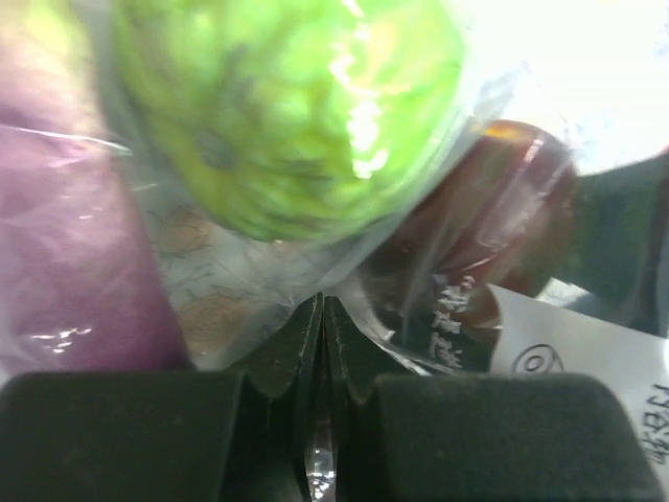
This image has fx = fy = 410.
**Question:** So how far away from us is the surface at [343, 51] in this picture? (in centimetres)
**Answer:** 8.9

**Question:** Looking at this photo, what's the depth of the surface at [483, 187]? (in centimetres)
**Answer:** 12.6

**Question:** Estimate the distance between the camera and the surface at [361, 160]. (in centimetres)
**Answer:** 9.9

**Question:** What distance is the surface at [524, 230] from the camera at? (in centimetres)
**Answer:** 12.6

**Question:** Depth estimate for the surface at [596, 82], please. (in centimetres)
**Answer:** 23.3

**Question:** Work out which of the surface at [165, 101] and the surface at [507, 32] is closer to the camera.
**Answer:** surface at [165, 101]

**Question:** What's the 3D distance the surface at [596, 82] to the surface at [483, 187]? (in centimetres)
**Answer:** 17.1

